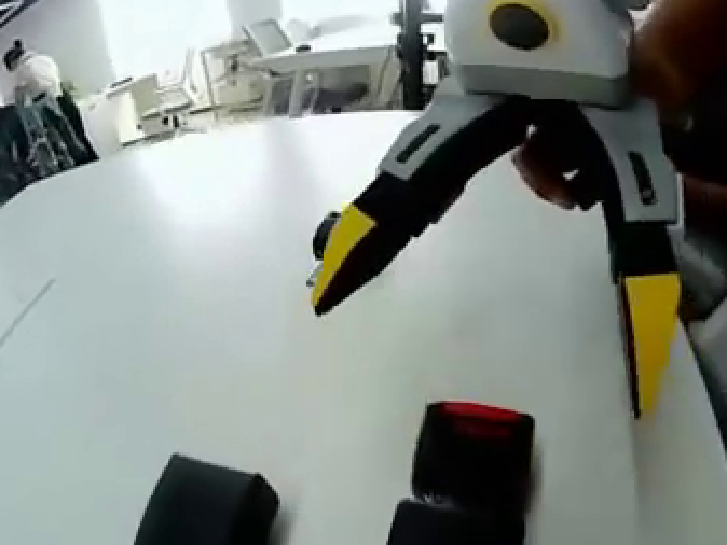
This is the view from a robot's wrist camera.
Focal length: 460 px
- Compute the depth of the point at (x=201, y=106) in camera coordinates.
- 442.8 cm
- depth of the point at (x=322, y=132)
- 60.8 cm
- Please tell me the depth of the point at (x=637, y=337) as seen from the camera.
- 13.6 cm
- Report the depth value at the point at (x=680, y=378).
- 21.1 cm
